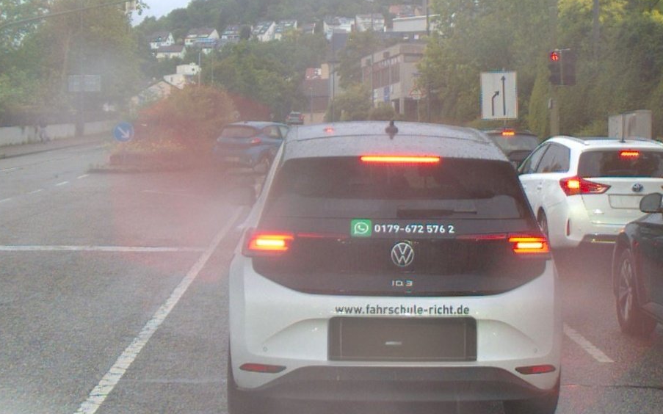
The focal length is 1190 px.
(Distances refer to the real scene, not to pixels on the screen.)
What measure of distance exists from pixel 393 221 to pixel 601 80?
86.5 feet

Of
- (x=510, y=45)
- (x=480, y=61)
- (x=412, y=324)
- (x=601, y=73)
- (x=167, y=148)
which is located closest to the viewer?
(x=412, y=324)

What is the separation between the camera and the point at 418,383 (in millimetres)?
5697

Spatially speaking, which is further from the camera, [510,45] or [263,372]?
[510,45]

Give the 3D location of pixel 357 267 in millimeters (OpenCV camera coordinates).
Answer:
(130, 283, 5825)

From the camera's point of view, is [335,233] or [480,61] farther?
[480,61]

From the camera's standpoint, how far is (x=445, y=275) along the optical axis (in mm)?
5768

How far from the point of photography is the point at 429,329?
574 centimetres

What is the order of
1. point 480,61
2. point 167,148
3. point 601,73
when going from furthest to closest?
point 480,61 > point 167,148 > point 601,73

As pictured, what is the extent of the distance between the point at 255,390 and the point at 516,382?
128 centimetres

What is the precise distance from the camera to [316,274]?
19.3ft

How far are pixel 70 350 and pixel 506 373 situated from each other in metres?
3.75

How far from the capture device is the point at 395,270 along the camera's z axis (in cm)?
579

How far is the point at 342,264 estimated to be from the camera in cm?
576

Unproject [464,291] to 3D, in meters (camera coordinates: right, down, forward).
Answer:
(0.66, 0.40, 5.91)

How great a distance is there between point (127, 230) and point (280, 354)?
11756 mm

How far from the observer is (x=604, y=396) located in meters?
5.83

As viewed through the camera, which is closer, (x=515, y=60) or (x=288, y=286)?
(x=288, y=286)

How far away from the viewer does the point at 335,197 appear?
19.1 ft

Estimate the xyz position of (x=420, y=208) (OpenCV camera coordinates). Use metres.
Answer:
(0.44, 0.01, 5.82)

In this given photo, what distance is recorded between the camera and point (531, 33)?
44956 mm

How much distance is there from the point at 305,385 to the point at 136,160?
30621 millimetres

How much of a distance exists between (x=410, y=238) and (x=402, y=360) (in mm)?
556
